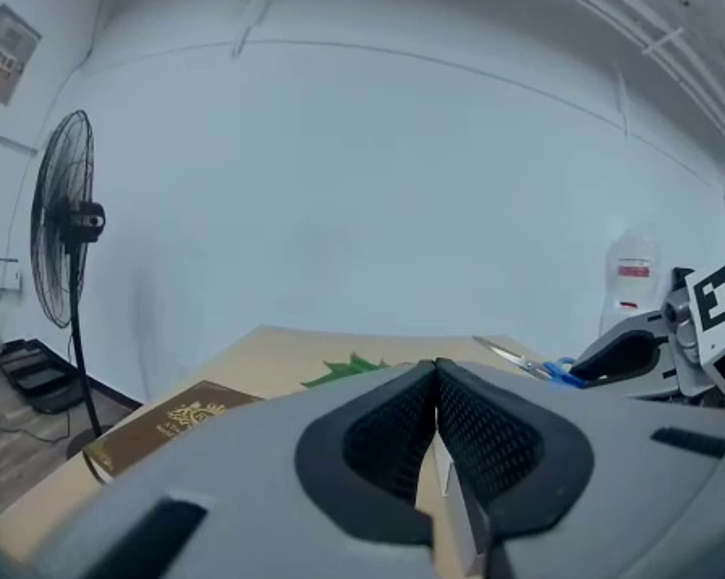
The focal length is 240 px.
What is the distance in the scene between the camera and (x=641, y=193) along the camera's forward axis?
33.84 inches

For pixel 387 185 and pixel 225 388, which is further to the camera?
pixel 387 185

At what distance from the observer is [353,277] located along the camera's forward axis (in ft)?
3.325

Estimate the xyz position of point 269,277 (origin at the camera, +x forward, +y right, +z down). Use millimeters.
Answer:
(1032, -386, -43)

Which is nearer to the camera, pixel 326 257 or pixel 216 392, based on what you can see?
pixel 216 392

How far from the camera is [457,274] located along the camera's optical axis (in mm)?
992

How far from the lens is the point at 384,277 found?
100.7cm

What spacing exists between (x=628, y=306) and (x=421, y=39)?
6.031 feet

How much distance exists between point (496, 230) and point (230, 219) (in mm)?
1169

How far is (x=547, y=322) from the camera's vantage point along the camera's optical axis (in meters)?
1.010

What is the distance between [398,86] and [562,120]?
95.1cm

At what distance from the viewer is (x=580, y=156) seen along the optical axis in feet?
2.838

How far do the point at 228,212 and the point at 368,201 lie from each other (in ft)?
1.984

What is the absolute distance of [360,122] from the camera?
91.8 cm

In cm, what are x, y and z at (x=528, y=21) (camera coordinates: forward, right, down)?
(73.2, 96.3, -170.5)

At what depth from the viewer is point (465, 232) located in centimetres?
96.4

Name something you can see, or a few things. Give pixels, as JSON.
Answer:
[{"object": "scissors", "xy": [526, 363]}]
